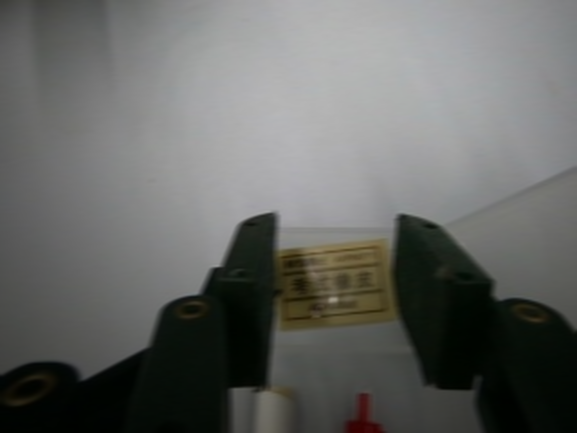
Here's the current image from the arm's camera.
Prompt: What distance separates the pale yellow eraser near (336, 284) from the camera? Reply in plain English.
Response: From the look of it, the pale yellow eraser near (336, 284) is 10.0 centimetres from the camera.

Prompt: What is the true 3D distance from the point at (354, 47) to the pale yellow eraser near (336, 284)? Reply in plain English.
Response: Straight-line distance, the point at (354, 47) to the pale yellow eraser near (336, 284): 14.9 centimetres.

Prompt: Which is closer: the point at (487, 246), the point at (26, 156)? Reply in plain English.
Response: Looking at the point at (487, 246) and the point at (26, 156), what sits nearer the lens is the point at (487, 246).

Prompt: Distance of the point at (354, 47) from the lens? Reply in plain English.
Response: The distance between the lens and the point at (354, 47) is 20.3 centimetres.

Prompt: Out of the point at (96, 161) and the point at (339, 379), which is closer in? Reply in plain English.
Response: Looking at the point at (96, 161) and the point at (339, 379), what sits nearer the lens is the point at (339, 379).

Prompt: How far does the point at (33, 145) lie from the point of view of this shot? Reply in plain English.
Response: The distance from the camera to the point at (33, 145) is 18.9 centimetres.

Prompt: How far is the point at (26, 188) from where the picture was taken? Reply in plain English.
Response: Seen from the camera, the point at (26, 188) lies at a depth of 18.0 centimetres.

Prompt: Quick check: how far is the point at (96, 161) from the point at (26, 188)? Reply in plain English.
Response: The straight-line distance between the point at (96, 161) and the point at (26, 188) is 3.3 centimetres.

